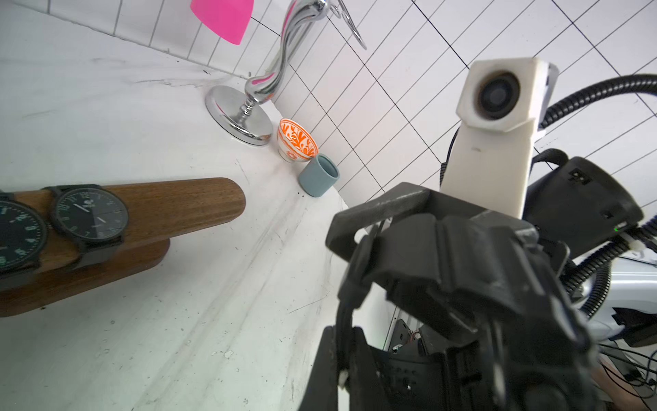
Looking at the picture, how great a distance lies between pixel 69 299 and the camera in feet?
0.632

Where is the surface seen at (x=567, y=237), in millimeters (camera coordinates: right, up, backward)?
(167, -21, -168)

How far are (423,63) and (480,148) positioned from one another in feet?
1.857

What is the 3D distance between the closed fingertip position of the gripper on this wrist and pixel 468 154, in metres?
0.126

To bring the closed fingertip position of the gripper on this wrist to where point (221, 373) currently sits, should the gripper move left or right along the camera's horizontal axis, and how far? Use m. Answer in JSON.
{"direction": "left", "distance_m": 0.123}

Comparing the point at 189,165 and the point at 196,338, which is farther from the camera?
the point at 189,165

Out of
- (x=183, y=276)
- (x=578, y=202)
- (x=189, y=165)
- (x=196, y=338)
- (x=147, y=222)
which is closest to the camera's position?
(x=578, y=202)

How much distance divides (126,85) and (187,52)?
22.7cm

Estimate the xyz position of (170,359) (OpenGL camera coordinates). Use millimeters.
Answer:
(-160, -134, -217)

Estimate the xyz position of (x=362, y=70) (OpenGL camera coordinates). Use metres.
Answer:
(0.065, 0.362, -0.654)

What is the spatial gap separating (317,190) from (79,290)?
1.339 feet

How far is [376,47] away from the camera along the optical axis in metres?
0.628

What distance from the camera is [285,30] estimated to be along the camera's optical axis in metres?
0.433

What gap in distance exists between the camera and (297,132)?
0.589 m

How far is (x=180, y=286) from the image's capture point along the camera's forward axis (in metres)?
0.255

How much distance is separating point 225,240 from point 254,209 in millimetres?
86

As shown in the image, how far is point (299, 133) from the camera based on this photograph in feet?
1.946

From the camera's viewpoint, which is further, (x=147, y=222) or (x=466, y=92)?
(x=147, y=222)

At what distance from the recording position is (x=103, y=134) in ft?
0.935

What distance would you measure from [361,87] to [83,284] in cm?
66.8

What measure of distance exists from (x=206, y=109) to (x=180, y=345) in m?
0.401

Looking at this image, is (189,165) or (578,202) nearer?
(578,202)

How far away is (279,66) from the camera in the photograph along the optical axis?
46.7 cm

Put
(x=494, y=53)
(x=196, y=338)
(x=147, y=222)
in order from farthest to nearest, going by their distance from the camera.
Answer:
(x=494, y=53) > (x=196, y=338) > (x=147, y=222)

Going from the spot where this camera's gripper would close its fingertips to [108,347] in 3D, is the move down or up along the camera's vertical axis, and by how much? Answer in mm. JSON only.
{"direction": "down", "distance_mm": 60}

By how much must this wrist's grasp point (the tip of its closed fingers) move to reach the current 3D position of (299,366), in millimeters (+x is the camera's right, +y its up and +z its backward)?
(-53, -147, -208)

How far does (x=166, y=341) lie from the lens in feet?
0.729
